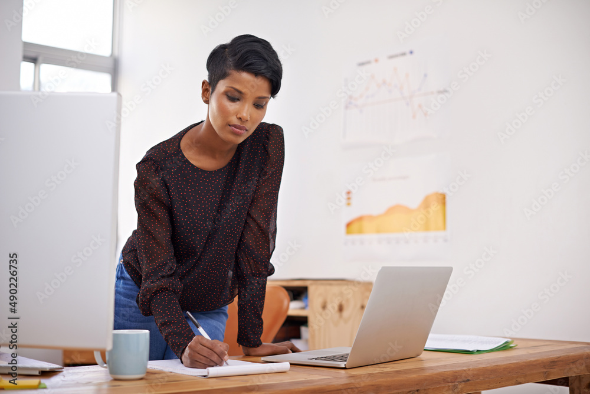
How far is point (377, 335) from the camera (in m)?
1.03
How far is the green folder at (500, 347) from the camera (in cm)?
124.5
